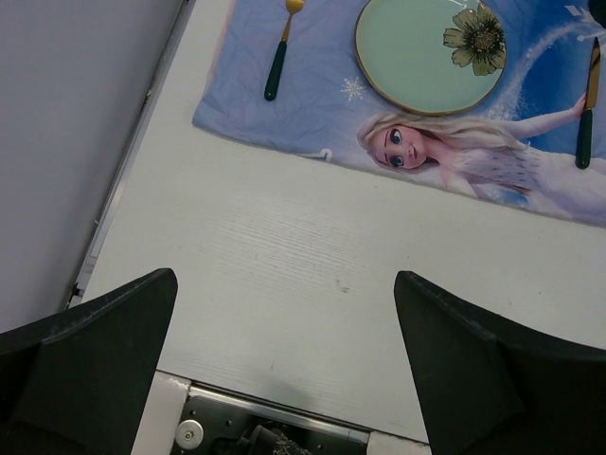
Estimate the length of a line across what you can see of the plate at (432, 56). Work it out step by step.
Physical size ≈ 19.3 cm
Edges: (357, 57), (505, 57)
Size in pixels = 505 - 357 = 148 px
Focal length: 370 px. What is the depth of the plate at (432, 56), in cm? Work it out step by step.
Depth = focal length * physical size / size in pixels = 370 * 19.3 / 148 = 48.2 cm
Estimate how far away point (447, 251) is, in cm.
44.2
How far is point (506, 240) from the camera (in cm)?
44.7
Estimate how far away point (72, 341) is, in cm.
8.2
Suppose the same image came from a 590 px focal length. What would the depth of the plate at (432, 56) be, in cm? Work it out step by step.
Depth = focal length * physical size / size in pixels = 590 * 19.3 / 148 = 76.9 cm
